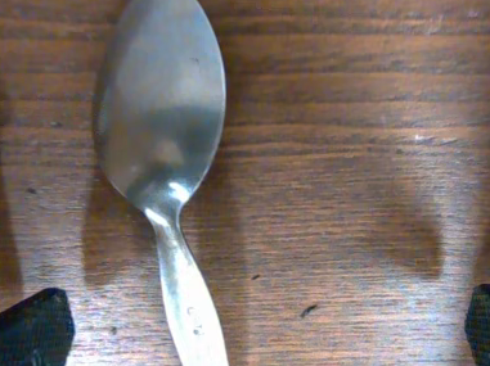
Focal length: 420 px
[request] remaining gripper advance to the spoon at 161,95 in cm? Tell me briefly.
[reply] About 1.0 centimeters, forward only.
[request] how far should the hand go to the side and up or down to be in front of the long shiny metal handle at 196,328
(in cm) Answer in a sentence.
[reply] Shift it 1.7 centimeters left and 0.5 centimeters down.
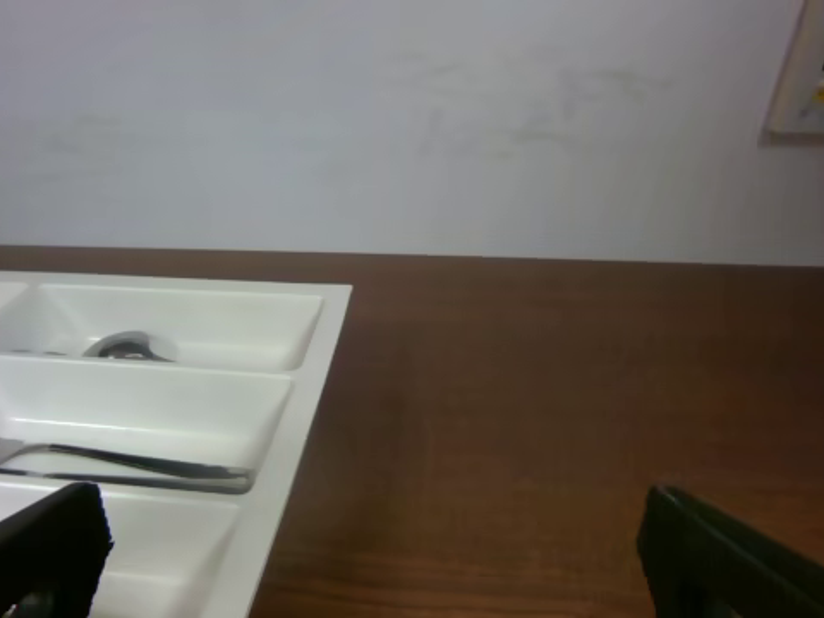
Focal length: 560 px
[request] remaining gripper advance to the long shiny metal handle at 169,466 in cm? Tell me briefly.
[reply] About 19.3 centimeters, forward only.
